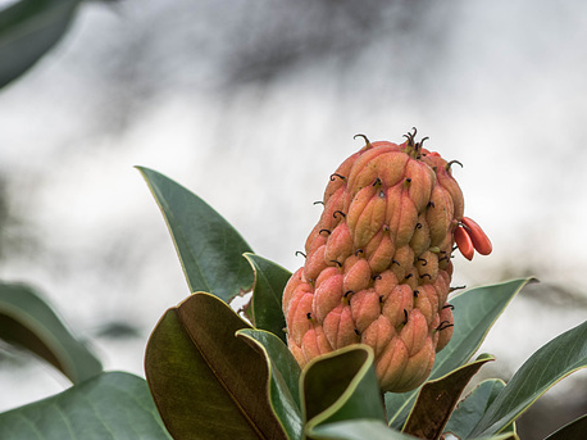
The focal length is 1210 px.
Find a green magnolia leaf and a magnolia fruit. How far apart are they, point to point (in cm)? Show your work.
Green magnolia leaf: at (217, 393), depth ≈ 43.8 cm
Magnolia fruit: at (382, 262), depth ≈ 43.7 cm
Offset across the image ≈ 7.6 cm
Depth offset = 43.8 − 43.7 = 0.1 cm
Total distance = √(offset across the image² + depth offset²) = √(7.6² + 0.1²) = 7.6 cm
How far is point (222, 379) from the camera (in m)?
0.436
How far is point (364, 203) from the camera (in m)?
0.439
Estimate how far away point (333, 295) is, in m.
0.439
